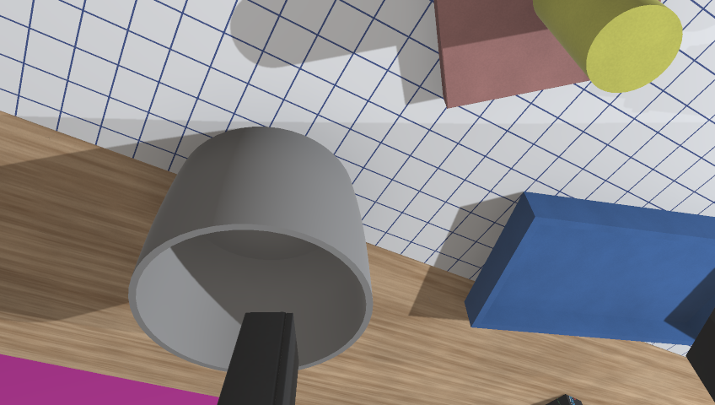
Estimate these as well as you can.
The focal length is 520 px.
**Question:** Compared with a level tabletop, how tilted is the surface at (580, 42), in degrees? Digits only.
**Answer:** 90

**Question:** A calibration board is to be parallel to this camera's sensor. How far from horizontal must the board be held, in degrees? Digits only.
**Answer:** 41

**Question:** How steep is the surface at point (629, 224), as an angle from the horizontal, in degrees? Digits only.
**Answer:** 89

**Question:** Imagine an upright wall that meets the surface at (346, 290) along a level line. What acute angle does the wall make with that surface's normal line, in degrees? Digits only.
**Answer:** 88

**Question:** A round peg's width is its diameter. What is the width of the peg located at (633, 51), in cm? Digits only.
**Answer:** 3.4

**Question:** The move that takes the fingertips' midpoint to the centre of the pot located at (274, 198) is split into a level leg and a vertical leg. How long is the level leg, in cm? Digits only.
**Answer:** 13.8

